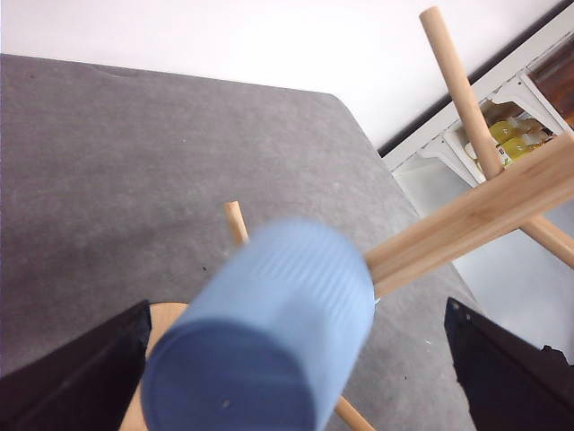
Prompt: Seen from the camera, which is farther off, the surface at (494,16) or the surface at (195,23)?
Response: The surface at (494,16)

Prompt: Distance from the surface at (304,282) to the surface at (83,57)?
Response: About 49.3 centimetres

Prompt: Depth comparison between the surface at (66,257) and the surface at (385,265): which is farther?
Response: The surface at (66,257)

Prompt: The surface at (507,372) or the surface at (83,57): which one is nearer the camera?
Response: The surface at (507,372)

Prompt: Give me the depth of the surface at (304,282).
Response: About 13.6 centimetres

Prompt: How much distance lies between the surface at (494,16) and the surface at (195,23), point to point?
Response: About 90.0 centimetres

